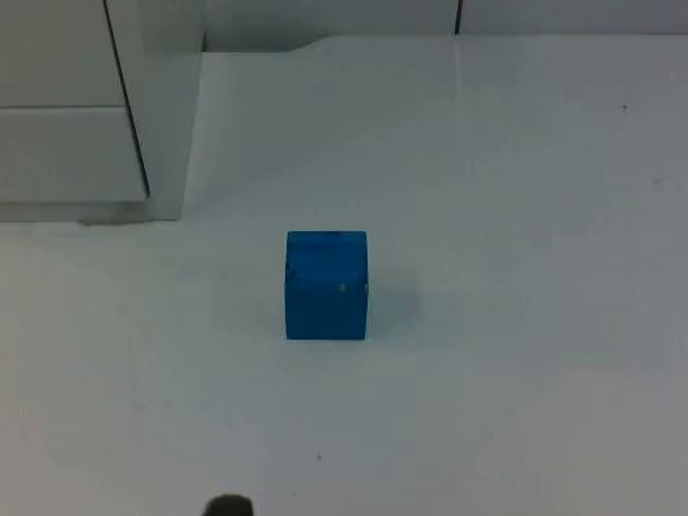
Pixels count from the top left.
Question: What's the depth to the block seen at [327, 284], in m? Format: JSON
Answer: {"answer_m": 0.472}

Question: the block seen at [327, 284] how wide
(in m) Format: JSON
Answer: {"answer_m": 0.050}

